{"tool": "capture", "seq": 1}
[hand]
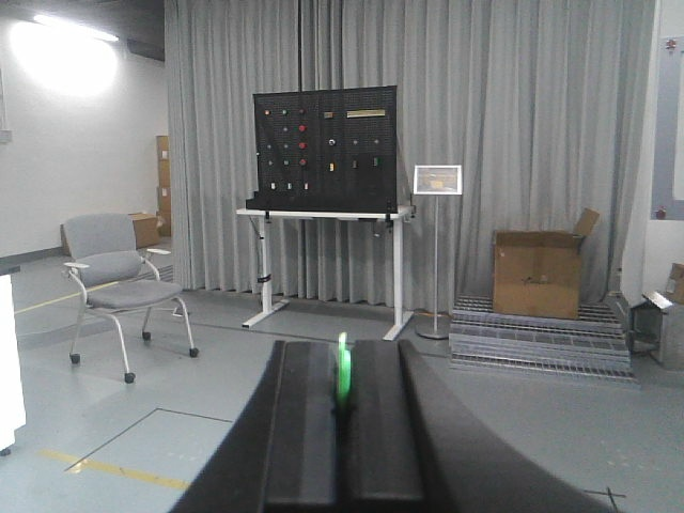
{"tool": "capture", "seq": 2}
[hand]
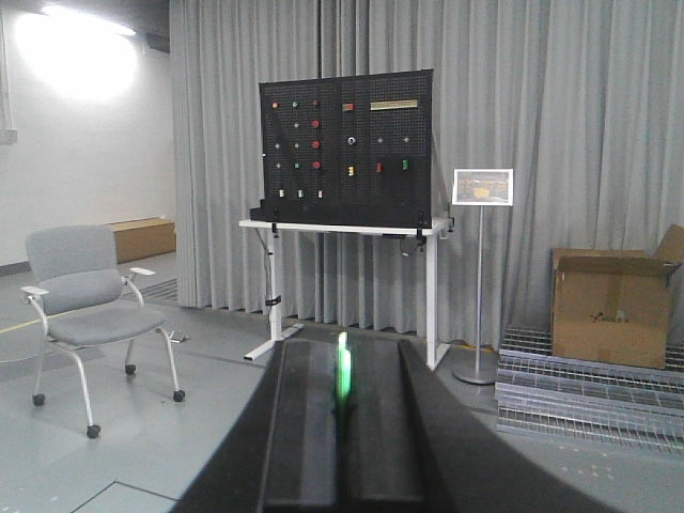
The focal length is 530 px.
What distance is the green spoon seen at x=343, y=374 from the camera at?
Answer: 0.10 m
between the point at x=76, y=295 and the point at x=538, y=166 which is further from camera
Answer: the point at x=538, y=166
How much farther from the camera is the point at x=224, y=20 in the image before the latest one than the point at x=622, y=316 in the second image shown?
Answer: 1.74 m
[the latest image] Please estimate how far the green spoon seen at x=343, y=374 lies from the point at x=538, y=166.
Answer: 3.19 m
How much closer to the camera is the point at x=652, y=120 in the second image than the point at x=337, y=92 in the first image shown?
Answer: 0.44 m
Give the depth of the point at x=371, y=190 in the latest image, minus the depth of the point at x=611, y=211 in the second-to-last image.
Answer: -0.69 m
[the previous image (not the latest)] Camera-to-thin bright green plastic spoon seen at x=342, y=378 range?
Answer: 0.10 m
